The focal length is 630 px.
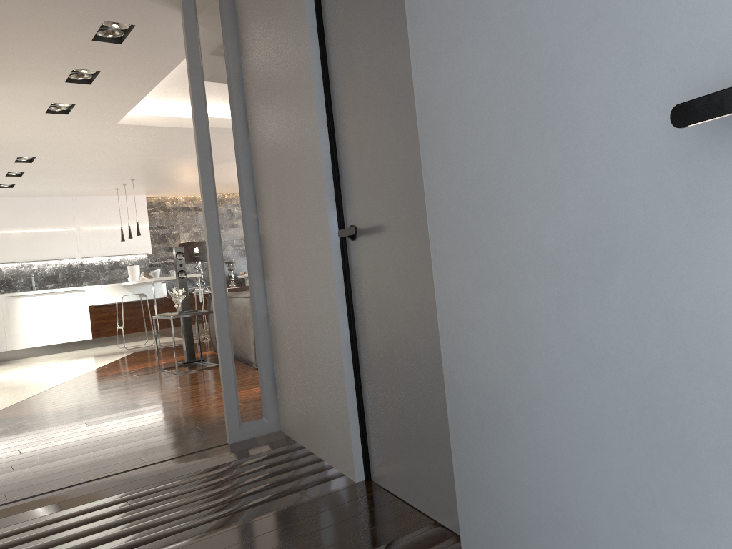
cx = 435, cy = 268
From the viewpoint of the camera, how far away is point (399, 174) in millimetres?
1991

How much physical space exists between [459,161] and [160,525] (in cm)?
179

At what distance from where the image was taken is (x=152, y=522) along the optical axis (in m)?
2.25

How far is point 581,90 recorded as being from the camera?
0.94 metres

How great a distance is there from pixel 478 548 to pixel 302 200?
5.75 feet

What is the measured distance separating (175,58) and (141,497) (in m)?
3.29

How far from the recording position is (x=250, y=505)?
2.32 m

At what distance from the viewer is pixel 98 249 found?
10512 mm

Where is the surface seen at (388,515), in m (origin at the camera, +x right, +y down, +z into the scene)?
(-0.16, 0.82, 2.09)

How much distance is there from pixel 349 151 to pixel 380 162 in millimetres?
267

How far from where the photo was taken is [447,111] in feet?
4.14

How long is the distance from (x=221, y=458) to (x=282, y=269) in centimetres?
94

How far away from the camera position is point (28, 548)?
213 cm

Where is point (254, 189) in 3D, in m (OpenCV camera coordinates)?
(-0.98, -0.43, 3.40)

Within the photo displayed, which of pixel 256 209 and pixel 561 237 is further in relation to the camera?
pixel 256 209

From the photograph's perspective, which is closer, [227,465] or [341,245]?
[341,245]

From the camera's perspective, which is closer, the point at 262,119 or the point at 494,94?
the point at 494,94

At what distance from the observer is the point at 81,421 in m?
4.22

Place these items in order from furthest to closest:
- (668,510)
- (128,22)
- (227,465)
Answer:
(128,22) → (227,465) → (668,510)

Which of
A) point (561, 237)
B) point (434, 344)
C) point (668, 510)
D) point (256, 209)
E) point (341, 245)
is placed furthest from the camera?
point (256, 209)

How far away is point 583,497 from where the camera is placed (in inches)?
40.1

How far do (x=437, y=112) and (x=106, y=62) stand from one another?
4198mm

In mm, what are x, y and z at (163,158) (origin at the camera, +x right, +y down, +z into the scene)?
(-3491, -1412, 8079)
